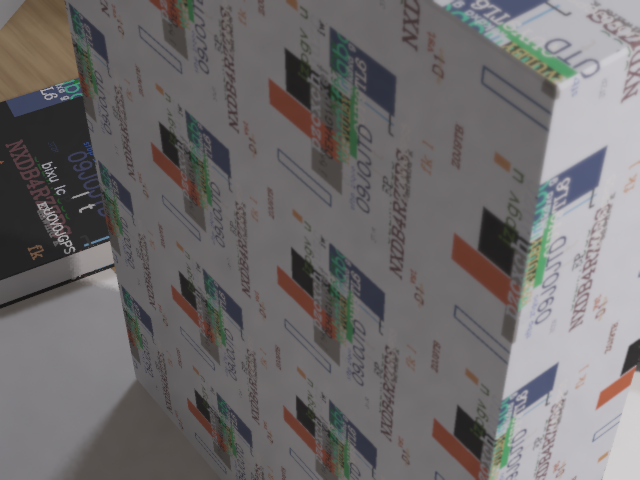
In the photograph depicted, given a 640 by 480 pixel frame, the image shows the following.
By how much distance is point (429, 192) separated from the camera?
9.98 inches

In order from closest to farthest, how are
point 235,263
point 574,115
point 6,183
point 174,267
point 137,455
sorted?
point 574,115 → point 235,263 → point 174,267 → point 137,455 → point 6,183

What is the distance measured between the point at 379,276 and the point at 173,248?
130 mm

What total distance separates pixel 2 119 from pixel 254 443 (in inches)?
10.58

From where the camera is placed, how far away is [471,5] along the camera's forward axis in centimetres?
22.2

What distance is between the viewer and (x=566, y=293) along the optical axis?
0.257 metres

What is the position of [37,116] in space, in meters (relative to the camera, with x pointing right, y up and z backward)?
(-0.146, 0.064, -0.615)

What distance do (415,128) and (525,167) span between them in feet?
0.105

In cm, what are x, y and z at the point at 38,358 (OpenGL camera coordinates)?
(-12.5, -5.2, -52.9)

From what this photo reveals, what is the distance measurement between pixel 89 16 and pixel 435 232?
16.0cm

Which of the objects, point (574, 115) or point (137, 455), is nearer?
point (574, 115)

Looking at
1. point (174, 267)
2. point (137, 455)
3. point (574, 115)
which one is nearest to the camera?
point (574, 115)

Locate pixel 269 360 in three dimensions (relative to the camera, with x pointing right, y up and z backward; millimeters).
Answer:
(-16, -38, -377)

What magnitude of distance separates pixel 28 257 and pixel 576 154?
1.217ft

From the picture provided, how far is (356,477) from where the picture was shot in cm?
36.2

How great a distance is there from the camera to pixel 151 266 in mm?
431

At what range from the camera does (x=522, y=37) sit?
0.215 meters

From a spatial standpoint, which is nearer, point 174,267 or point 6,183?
point 174,267

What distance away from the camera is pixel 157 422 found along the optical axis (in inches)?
19.86

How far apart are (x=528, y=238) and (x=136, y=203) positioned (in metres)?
0.209

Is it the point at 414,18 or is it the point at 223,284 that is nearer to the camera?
the point at 414,18

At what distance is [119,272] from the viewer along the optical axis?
46.7 cm

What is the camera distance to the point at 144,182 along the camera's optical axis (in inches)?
15.59
